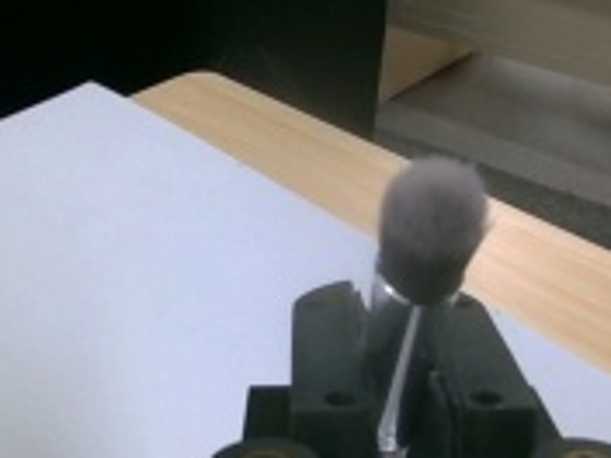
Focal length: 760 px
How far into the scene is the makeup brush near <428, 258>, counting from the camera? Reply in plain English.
The makeup brush near <428, 258> sits 73 millimetres from the camera.

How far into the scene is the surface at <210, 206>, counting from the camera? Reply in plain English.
The surface at <210, 206> sits 451 millimetres from the camera.

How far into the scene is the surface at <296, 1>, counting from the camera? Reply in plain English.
The surface at <296, 1> sits 1192 millimetres from the camera.

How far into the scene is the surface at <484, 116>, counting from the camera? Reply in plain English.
The surface at <484, 116> sits 1928 millimetres from the camera.

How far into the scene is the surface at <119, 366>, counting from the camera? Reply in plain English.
The surface at <119, 366> sits 347 millimetres from the camera.

